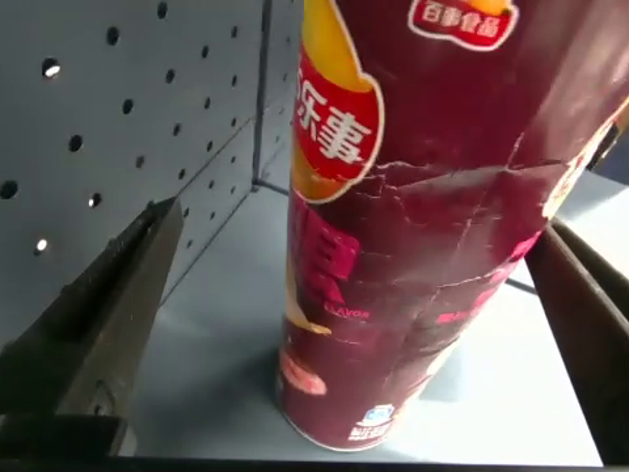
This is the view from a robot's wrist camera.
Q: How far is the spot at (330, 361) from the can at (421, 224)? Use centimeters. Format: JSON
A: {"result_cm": 6.3}
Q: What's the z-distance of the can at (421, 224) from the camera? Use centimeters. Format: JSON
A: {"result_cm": 8.7}
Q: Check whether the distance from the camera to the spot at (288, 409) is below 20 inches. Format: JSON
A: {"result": true}
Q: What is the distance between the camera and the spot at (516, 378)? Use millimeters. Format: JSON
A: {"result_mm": 230}
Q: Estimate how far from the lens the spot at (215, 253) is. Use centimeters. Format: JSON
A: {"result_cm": 25.2}
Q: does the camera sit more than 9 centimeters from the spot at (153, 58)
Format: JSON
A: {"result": true}
